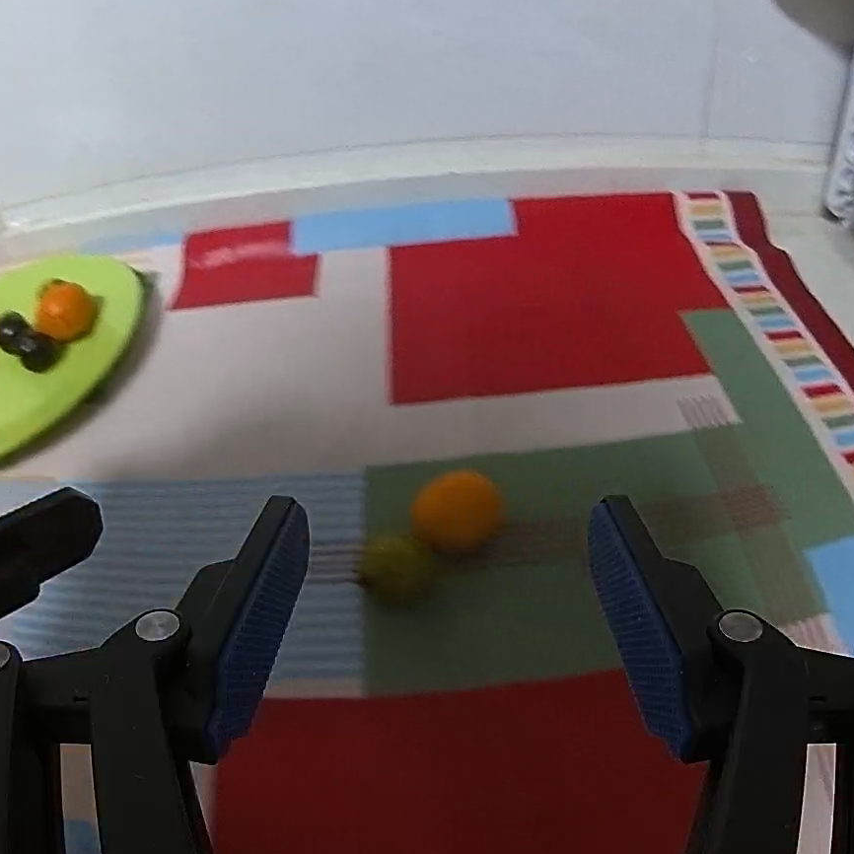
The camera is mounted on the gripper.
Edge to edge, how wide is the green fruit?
Looks like 2.7 cm.

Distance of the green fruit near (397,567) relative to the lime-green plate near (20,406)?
~25.9 cm

